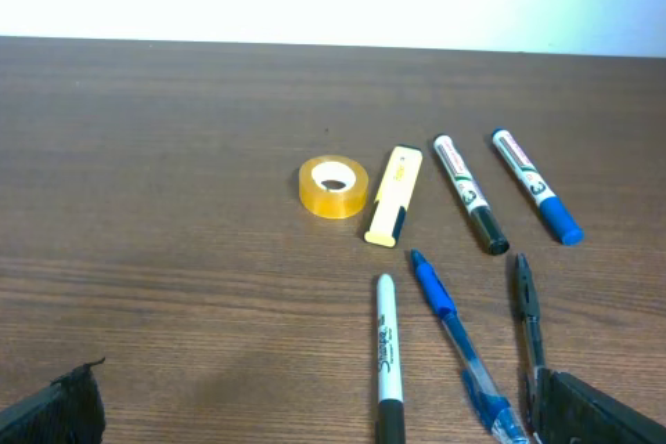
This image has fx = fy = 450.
(1) How far ahead of your fingertips is the black-capped marker at (471, 192), counting only the way the gripper faces? Not visible? Then just say "n/a".
Solution: Roughly 25.2 cm.
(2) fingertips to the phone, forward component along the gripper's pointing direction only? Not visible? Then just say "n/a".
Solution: n/a
(3) Camera view: the blue pen at (459, 335) left or right of the gripper? Not visible? Then just say "n/a".
Solution: Right.
(4) For the next grasp on the black pen at (525, 309), shift left or shift right? Not visible? Then just say "n/a".
Solution: Right.
(5) Point to the yellow tape roll, then give the depth in centimetres. Not visible? Then just say "n/a".
Solution: (333, 188), 35.9 cm
